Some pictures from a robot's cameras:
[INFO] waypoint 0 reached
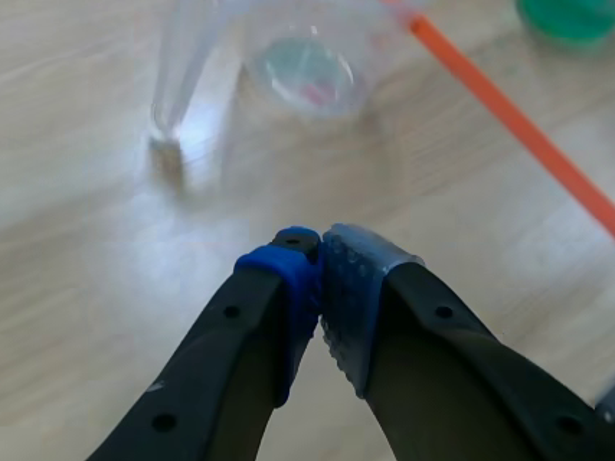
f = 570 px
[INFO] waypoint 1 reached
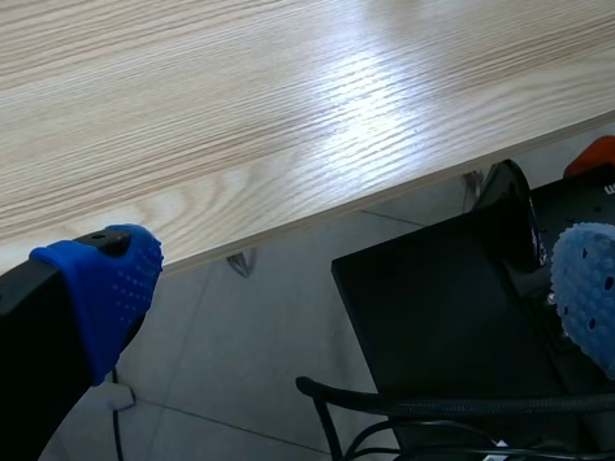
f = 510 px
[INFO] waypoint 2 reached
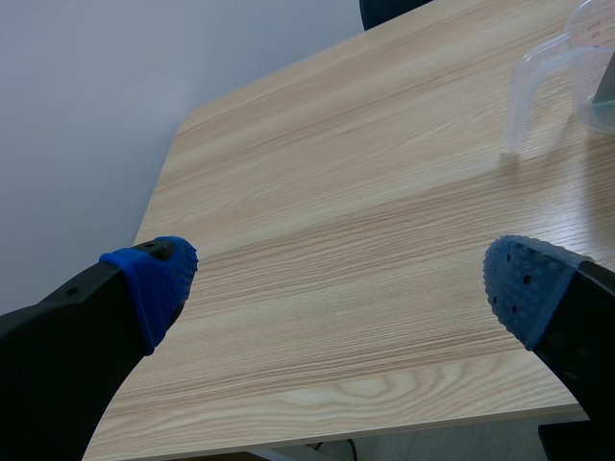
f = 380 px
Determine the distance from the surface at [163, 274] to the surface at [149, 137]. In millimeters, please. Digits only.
662
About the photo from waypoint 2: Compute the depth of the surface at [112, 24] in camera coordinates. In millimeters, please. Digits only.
592
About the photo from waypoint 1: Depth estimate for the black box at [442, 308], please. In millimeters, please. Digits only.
447
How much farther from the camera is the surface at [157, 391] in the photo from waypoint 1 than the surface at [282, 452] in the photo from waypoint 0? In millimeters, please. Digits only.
678
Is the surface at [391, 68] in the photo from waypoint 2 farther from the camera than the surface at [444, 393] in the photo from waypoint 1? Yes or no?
Yes
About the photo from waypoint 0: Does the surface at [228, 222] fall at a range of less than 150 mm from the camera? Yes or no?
No
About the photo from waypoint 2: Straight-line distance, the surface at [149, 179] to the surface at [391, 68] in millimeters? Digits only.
459
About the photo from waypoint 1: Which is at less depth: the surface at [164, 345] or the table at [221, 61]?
table at [221, 61]
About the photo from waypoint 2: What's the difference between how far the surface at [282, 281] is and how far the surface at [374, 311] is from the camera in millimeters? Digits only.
60
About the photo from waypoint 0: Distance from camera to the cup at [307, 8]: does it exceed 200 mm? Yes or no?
Yes
